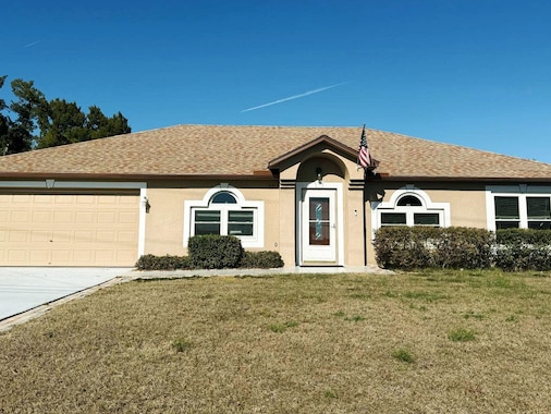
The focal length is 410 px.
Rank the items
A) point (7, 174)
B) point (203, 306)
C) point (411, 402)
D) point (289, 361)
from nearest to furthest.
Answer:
point (411, 402) < point (289, 361) < point (203, 306) < point (7, 174)

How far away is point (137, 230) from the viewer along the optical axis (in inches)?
539

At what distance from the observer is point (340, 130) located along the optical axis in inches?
737

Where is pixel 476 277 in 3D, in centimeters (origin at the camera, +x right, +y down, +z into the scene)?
(526, 183, 1095)

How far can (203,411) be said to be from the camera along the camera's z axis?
3376 millimetres

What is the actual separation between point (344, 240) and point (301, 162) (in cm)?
294

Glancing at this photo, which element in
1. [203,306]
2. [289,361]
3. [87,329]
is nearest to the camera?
[289,361]

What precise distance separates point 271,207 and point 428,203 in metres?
5.36

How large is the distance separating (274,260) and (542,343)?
28.3ft

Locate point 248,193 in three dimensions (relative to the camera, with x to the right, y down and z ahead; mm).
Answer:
(-899, -469, 13834)

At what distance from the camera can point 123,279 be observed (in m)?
10.9

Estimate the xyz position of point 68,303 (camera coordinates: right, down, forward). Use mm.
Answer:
(-3733, 1727, 7444)

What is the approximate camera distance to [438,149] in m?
16.6

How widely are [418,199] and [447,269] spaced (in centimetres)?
263

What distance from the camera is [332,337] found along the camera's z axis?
5.42 meters

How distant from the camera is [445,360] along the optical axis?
15.2 ft

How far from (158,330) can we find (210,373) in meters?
1.73

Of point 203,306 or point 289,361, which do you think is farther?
point 203,306

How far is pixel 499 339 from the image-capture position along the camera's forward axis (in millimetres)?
5371

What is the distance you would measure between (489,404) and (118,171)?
12558 mm

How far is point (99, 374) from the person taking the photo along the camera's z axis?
408cm

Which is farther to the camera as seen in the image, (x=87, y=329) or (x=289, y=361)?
(x=87, y=329)
